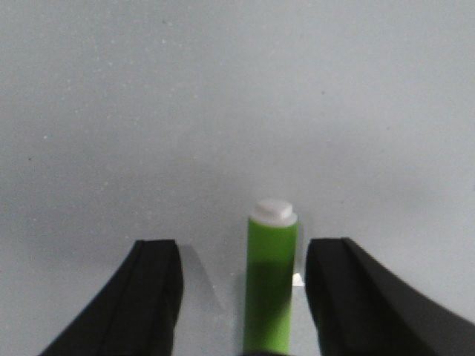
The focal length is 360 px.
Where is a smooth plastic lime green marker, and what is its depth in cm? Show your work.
Position in the image: (272, 220)
Opposite edges: (246, 275), (292, 277)
Span in pixels = √((292 − 246)² + (277 − 275)²) = 46 px
Real span ≈ 1.5 cm
Distance = focal length × real span / span in pixels = 360 × 1.5 / 46 = 11.7 cm
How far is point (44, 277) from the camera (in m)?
0.13
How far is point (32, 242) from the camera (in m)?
0.13
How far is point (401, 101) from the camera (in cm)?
12.1
